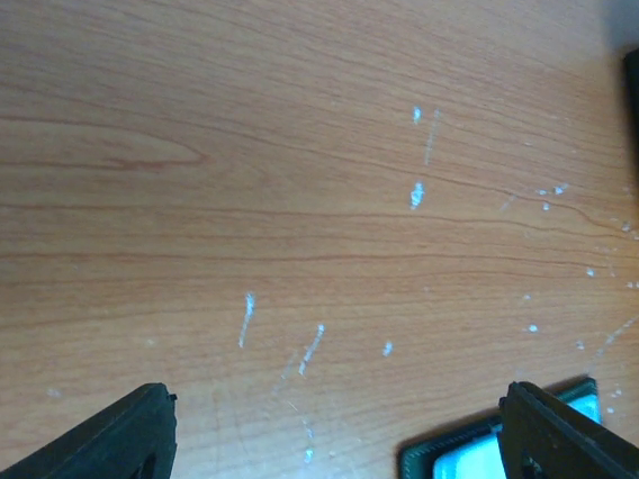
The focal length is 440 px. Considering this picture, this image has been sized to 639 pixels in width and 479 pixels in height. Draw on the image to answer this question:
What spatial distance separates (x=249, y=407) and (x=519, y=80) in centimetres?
22.5

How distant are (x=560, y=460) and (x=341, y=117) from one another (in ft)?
0.487

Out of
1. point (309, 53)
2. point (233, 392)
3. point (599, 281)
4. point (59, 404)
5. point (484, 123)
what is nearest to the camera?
point (59, 404)

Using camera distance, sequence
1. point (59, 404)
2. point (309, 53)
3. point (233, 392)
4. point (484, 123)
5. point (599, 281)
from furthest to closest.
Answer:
1. point (599, 281)
2. point (484, 123)
3. point (309, 53)
4. point (233, 392)
5. point (59, 404)

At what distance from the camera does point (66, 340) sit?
133mm

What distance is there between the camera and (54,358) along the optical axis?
131 millimetres

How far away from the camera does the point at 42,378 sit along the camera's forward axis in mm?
129

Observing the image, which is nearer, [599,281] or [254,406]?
[254,406]

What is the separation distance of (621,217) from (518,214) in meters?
0.113

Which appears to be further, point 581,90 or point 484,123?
point 581,90

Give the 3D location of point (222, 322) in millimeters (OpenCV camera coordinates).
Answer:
(-34, 29, 156)

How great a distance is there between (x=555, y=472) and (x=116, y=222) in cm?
13.4

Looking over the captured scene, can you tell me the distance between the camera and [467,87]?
226 millimetres

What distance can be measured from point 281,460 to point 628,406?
0.853 ft

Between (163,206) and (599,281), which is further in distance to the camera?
(599,281)

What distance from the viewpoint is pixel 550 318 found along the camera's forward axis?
0.824ft

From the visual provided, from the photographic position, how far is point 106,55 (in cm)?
14.3

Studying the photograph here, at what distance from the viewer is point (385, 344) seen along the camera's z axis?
191 mm

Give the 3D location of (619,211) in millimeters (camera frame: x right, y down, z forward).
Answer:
(207, -19, 297)

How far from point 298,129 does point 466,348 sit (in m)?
0.133

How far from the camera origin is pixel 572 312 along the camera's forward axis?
0.262 m

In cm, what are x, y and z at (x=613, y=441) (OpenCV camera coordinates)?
(4.5, 3.1, 6.5)

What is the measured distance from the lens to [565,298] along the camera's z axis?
26.0 centimetres
